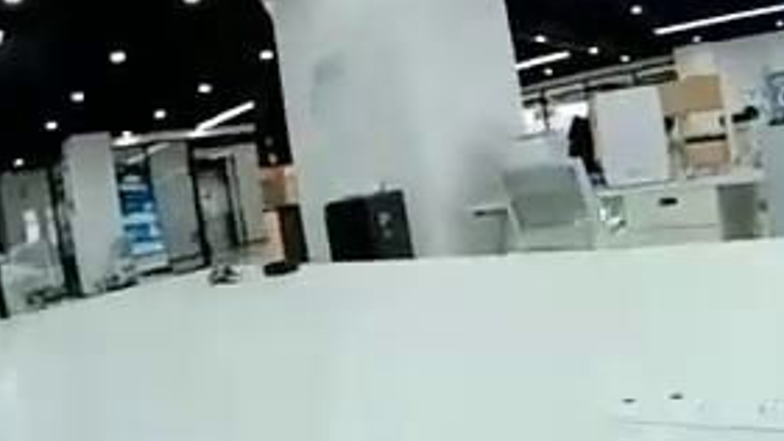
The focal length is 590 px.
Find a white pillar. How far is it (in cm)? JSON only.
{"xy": [397, 62], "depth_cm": 299.0}
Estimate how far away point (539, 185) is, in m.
2.61
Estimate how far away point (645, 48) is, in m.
5.21
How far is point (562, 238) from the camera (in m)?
2.65
